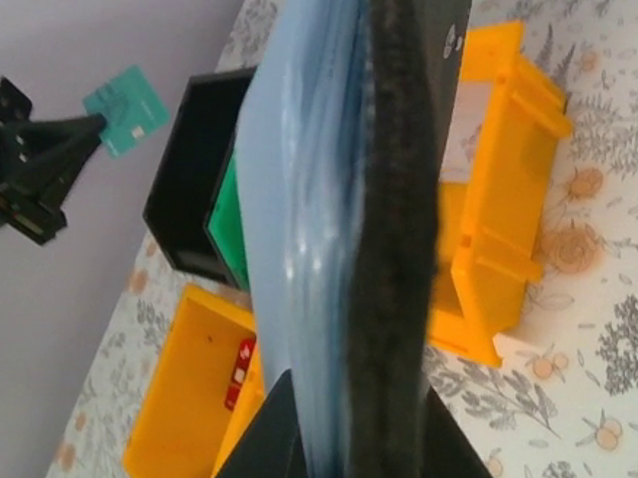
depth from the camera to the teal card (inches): 19
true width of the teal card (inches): 2
